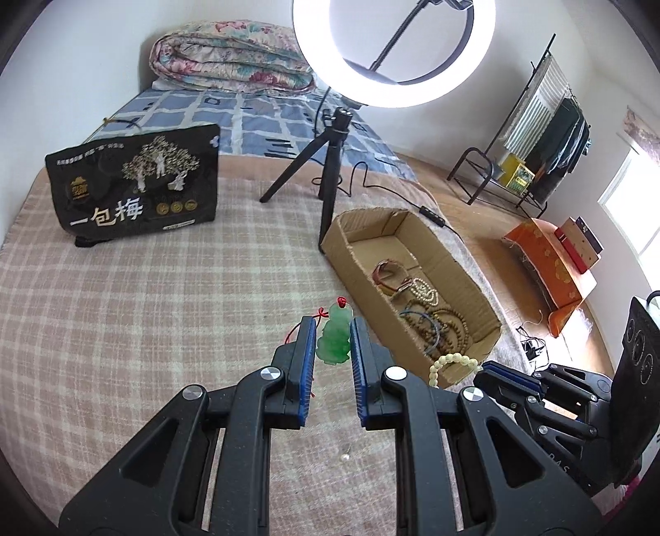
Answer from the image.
Distance (the black tripod seen at (330,165), the point at (473,163)) - 76 inches.
viewer distance to the black tripod seen at (330,165) - 13 inches.
the green jade pendant seen at (336,340) camera depth - 5 inches.
larger camera distance the black printed bag seen at (136,190) or the folded quilt seen at (231,62) - The folded quilt.
the box seen at (440,264) z-depth - 15 inches.
more distant of the point at (519,313) / the point at (441,122) - The point at (441,122).
foreground pick, the point at (274,154) vs the point at (473,163) - The point at (274,154).
